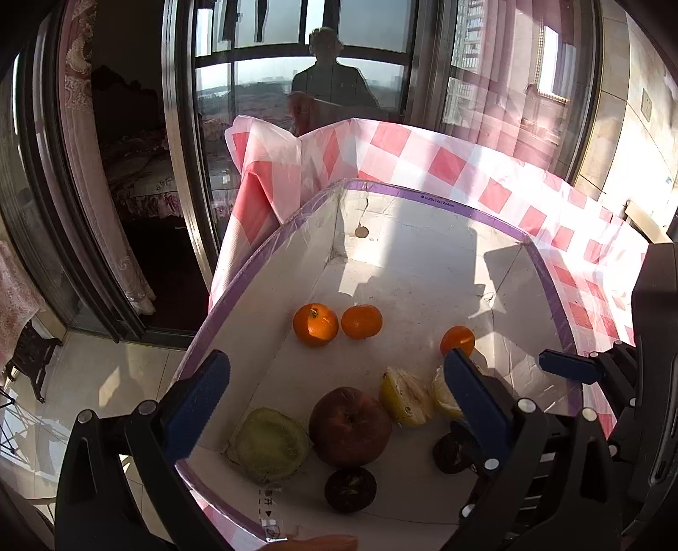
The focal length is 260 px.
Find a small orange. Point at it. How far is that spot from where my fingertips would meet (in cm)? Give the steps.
Where the fingertips would meet: pixel (337, 347), depth ~ 13.1 cm
Small orange: pixel (316, 324), depth ~ 24.4 cm
Ahead = object depth - fingertip depth = 24.4 - 13.1 = 11.3 cm
Right of the fingertips ~ -2.0 cm
Down from the fingertips ~ 0.8 cm
Distance = sqrt(ahead**2 + right**2 + down**2) = sqrt(11.3**2 + (-2.0)**2 + 0.8**2) = 11.5 cm
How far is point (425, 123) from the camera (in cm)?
42.4
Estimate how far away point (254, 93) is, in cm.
44.5
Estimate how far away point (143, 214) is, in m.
1.28
